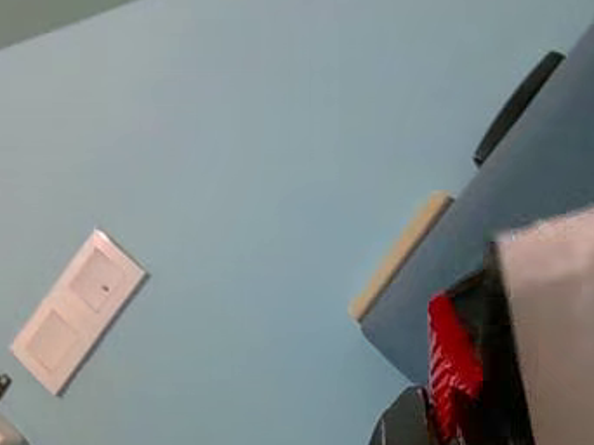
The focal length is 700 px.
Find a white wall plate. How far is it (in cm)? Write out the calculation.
Position in the image: (79, 313)
Edges: (31, 374), (121, 251)
Apparent size = sqrt((121 - 31)^2 + (374 - 251)^2) = 152 px
Real size: about 17.3 cm
Distance from the camera = focal length * real size / apparent size = 700 * 17.3 / 152 = 79.7 cm
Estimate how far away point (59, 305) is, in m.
0.78
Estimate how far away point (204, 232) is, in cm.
77.4
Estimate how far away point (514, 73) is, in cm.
70.4
